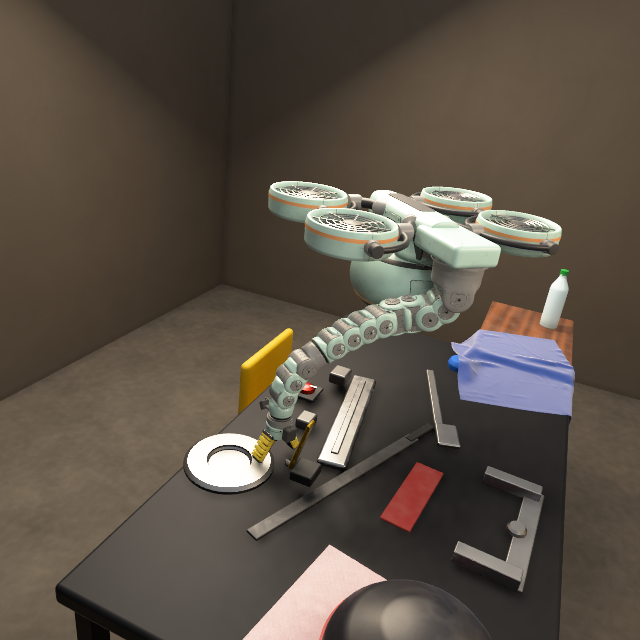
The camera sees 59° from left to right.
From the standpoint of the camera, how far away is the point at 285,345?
121.32 inches

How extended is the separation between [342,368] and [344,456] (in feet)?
1.380

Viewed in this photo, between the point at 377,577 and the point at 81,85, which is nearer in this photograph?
the point at 377,577

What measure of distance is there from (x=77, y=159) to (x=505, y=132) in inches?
96.03

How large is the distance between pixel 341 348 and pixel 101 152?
227.4cm

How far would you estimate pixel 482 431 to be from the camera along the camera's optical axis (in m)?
1.770

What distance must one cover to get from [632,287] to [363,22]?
2.314m

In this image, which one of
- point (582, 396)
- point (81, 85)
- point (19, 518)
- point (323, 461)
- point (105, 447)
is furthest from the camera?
point (582, 396)

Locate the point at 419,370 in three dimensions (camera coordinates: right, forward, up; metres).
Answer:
(0.369, 2.087, -0.187)

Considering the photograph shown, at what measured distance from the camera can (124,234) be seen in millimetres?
3400

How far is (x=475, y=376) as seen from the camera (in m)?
2.081

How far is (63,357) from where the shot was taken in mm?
3200

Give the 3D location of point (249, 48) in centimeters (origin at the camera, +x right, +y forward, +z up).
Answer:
(-48.1, 384.5, 185.4)

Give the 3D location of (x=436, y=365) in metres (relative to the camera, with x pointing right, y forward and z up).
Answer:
(0.442, 2.138, -0.173)

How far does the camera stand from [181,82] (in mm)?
3517

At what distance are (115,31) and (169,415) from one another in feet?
6.623

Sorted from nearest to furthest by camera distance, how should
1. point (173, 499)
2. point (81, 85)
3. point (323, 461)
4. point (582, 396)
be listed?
point (173, 499) < point (323, 461) < point (81, 85) < point (582, 396)

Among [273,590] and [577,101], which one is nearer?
[273,590]

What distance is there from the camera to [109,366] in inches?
129.48

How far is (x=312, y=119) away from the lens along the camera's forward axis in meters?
3.841

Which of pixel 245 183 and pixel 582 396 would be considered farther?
pixel 245 183

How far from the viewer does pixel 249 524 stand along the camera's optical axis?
51.86 inches

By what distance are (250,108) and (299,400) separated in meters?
2.832
